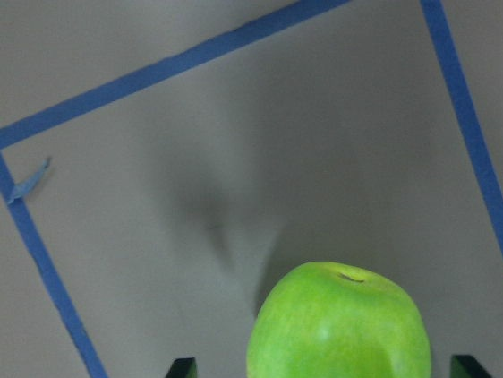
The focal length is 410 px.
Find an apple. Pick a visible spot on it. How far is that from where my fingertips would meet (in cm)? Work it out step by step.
Where the fingertips would meet: at (321, 365), depth ≈ 16.0 cm
Apple: at (338, 357), depth ≈ 15.5 cm
Forward = object depth - fingertip depth = 15.5 - 16.0 = -0.5 cm
Right of the fingertips ≈ 0.6 cm
Down from the fingertips ≈ -0.5 cm
Straight-line distance = √(forward² + right² + down²) = √((-0.5)² + 0.6² + (-0.5)²) = 0.9 cm
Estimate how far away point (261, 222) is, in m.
0.220
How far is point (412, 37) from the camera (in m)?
0.205
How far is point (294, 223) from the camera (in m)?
0.220
